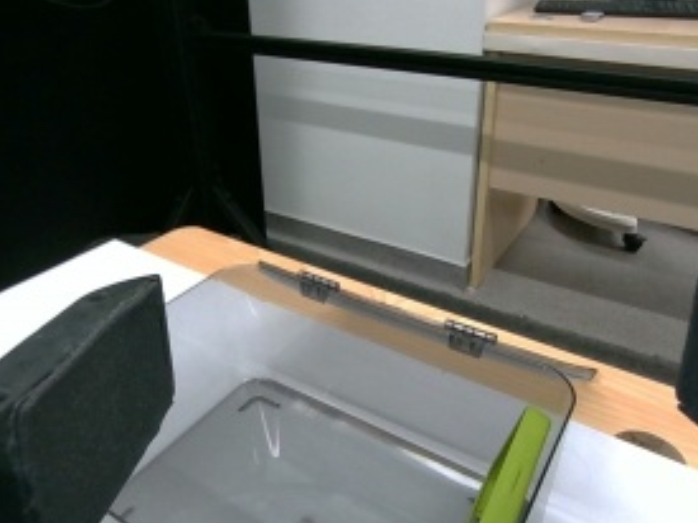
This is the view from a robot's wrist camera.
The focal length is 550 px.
**Question:** Is the gap between the camera and the flat lime-green rubbery phone case seen at <498, 496> smaller than 0.13 meters? (yes/no)
**Answer:** no

**Question:** distance camera pixel <232, 105>
In metres, please.
**Answer:** around 1.48 meters

**Question:** I want to know how far pixel <498, 72> is from the camera. In metres, please.
**Answer:** around 0.98 meters

**Question:** Determine whether pixel <498, 252> or pixel <102, 168> is closer to the camera.
**Answer:** pixel <102, 168>

